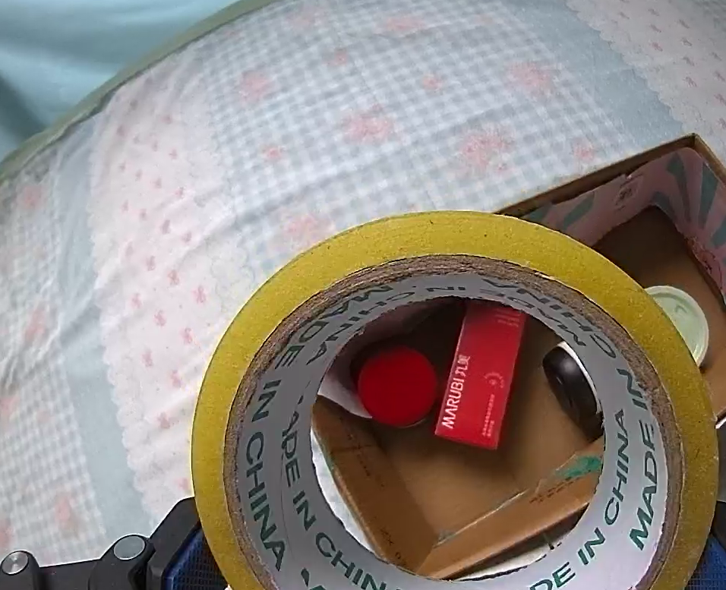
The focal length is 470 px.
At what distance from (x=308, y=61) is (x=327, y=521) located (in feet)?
1.578

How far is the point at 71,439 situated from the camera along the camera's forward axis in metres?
0.393

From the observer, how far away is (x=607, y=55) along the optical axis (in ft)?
1.305

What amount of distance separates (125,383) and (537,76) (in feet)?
1.602

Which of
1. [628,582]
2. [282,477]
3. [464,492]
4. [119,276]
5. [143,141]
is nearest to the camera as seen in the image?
[628,582]

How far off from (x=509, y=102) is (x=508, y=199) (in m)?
0.108

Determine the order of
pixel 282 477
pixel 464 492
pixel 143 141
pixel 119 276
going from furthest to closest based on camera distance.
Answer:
pixel 143 141, pixel 119 276, pixel 464 492, pixel 282 477

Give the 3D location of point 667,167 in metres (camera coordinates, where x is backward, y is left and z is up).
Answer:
(-0.279, -0.216, 0.098)

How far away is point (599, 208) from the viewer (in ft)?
0.936

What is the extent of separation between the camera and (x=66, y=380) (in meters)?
0.415

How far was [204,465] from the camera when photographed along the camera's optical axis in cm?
8.1

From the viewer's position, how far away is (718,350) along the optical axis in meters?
0.281

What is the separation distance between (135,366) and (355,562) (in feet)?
1.193

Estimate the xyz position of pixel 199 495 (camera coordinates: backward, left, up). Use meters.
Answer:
(-0.081, 0.033, -0.038)

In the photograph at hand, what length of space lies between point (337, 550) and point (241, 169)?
0.401 m

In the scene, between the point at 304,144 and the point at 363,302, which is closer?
the point at 363,302

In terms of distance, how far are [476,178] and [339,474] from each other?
0.865ft

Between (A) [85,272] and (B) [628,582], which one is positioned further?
(A) [85,272]

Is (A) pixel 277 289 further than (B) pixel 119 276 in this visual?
No

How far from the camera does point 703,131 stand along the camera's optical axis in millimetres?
347

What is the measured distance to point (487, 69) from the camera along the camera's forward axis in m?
0.418

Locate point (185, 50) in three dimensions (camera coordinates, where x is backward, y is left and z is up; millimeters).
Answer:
(-528, 249, 319)

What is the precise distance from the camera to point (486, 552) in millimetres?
204
